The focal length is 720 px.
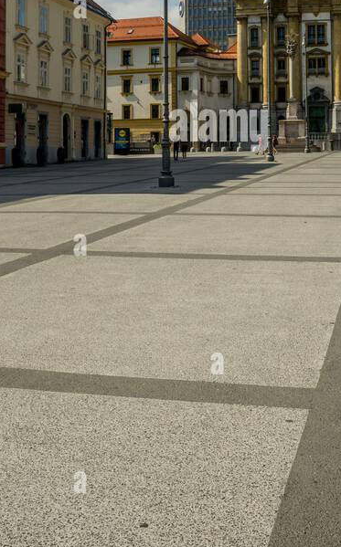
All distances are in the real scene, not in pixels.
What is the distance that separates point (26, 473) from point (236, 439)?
3.46ft

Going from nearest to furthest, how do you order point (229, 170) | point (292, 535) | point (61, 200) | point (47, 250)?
point (292, 535) → point (47, 250) → point (61, 200) → point (229, 170)

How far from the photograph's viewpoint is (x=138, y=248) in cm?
1001

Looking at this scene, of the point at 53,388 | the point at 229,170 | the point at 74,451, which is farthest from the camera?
the point at 229,170

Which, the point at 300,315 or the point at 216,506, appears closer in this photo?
the point at 216,506

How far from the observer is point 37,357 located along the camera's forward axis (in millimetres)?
5306

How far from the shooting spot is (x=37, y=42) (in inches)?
1599

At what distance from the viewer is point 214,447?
380cm

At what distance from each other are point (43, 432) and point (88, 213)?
1085 centimetres

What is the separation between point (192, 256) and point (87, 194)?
10.4 meters

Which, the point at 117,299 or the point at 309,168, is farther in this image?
the point at 309,168

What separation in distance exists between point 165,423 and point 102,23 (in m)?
50.0

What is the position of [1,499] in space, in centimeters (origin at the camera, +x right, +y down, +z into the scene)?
(-73, 97, 337)

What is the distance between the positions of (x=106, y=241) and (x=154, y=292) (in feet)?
11.8

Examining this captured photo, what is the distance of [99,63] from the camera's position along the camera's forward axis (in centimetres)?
5019

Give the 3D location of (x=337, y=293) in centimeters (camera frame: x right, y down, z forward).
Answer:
(166, 19, 713)

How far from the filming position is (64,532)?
3082mm

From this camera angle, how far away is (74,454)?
3782mm

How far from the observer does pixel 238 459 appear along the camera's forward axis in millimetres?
3663

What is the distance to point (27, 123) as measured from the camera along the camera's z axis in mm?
40167

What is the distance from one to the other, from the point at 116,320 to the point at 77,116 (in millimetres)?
42775

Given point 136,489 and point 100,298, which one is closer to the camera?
point 136,489

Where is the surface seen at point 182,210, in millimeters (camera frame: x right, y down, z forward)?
(251, -1330, 14974)
